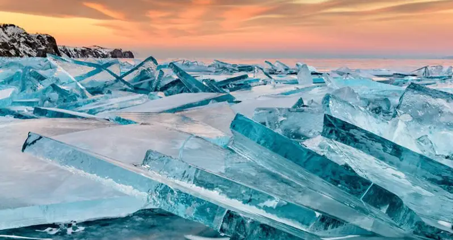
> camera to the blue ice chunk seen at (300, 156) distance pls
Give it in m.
3.46
